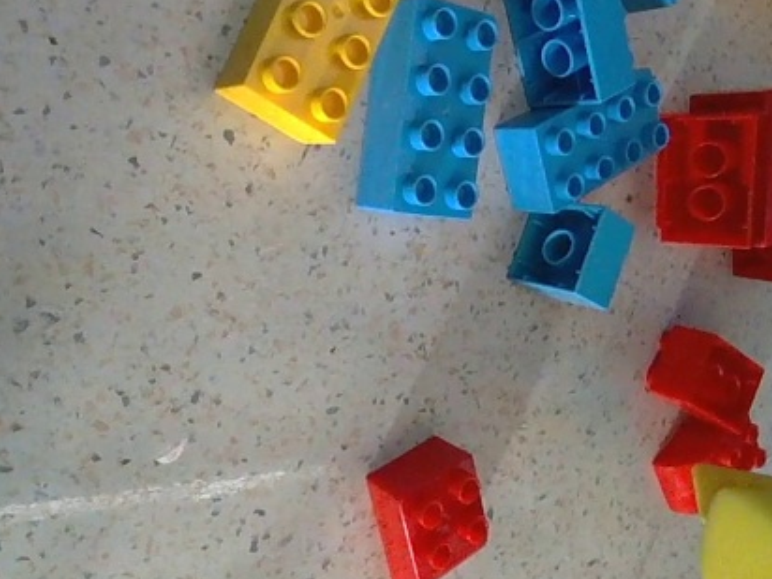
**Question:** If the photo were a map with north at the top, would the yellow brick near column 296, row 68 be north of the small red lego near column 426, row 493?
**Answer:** yes

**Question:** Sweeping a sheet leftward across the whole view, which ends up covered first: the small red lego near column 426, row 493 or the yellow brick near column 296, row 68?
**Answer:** the small red lego

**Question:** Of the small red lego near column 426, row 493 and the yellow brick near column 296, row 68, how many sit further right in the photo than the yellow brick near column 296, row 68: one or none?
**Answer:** one

